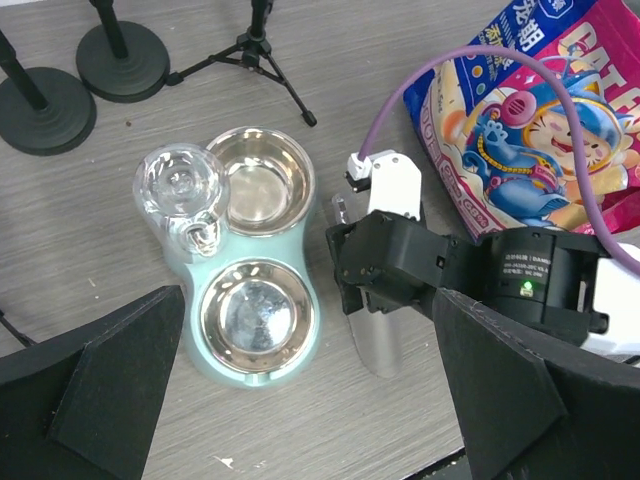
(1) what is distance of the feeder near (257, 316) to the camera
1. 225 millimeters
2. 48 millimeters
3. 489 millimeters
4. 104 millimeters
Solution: 3
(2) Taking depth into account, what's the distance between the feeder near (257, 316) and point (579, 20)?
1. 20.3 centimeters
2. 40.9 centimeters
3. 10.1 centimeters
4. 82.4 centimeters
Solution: 2
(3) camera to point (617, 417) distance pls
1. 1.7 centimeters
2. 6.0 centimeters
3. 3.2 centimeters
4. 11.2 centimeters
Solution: 2
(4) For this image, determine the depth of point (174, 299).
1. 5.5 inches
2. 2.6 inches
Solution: 1
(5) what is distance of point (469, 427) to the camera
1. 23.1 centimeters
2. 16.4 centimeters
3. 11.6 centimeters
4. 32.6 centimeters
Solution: 3
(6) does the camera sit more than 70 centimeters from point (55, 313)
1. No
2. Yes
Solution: 1
